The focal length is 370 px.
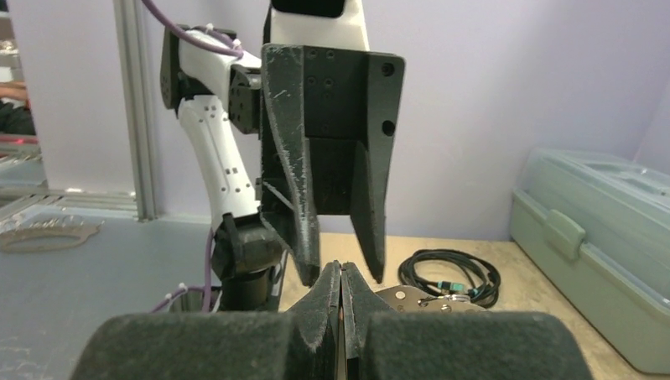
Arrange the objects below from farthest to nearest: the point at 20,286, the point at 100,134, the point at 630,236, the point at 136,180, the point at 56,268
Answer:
the point at 100,134
the point at 136,180
the point at 56,268
the point at 20,286
the point at 630,236

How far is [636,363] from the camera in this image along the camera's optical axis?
46.8 cm

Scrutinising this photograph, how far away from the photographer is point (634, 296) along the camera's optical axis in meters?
0.460

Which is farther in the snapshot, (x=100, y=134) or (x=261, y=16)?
(x=100, y=134)

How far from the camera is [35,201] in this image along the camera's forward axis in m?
0.793

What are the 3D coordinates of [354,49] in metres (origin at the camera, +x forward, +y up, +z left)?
(0.203, 0.078, -0.011)

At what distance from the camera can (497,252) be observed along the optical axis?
0.755 m

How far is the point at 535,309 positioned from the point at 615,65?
0.517 m

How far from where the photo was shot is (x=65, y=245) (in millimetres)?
645

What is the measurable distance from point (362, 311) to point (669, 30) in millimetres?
942

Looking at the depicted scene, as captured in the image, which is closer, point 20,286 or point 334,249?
point 20,286

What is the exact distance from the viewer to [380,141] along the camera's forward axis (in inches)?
7.47

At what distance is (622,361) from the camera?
1.600 feet

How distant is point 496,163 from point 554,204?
153mm

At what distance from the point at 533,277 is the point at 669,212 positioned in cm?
27.1

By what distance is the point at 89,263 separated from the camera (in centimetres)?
60.3

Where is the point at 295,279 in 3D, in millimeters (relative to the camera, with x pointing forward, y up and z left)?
(617, -151, 66)

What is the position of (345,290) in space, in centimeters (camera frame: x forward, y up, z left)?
(10.5, -2.9, -0.3)

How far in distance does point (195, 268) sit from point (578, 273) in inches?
24.82

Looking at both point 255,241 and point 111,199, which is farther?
point 111,199

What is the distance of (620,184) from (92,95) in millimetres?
990

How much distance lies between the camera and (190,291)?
1.818ft

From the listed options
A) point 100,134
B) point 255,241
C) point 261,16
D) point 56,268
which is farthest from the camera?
point 100,134
